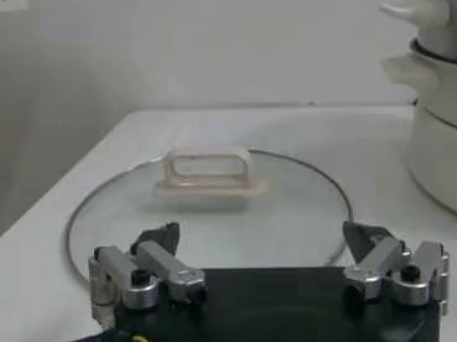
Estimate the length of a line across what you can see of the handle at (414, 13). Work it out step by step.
Actual span: about 5.8 cm
Edges: (384, 13), (450, 13)
Apparent span = 450 - 384 = 66 px
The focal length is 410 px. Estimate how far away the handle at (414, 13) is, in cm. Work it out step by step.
Distance from the camera = focal length * actual span / apparent span = 410 * 5.8 / 66 = 36.0 cm
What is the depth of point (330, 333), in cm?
13.2
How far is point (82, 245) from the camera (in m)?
0.380
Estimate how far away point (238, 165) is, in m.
0.461
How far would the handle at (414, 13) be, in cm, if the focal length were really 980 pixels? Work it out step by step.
Distance from the camera = focal length * actual span / apparent span = 980 * 5.8 / 66 = 86.1 cm
